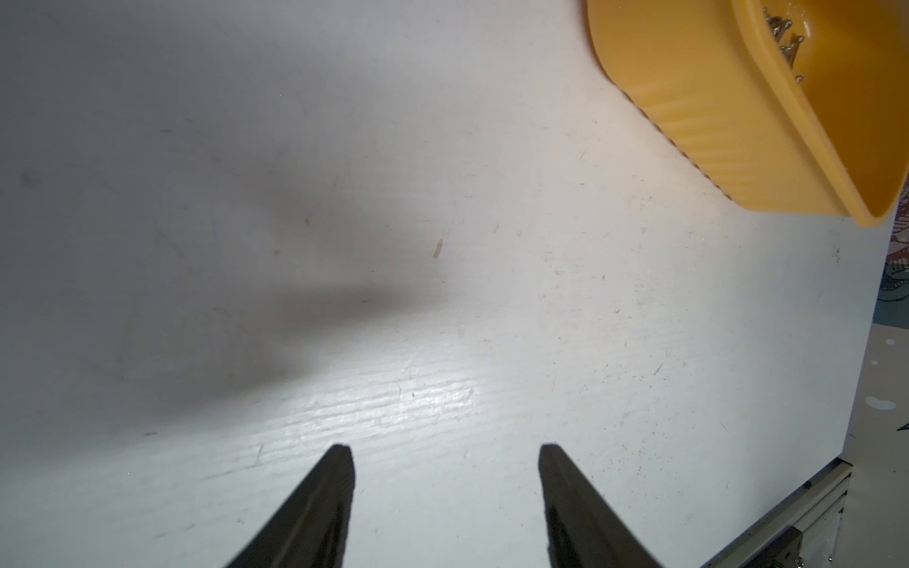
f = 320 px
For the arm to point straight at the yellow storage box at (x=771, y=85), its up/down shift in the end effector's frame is 9cm up.
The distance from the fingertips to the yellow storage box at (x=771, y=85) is 16cm.
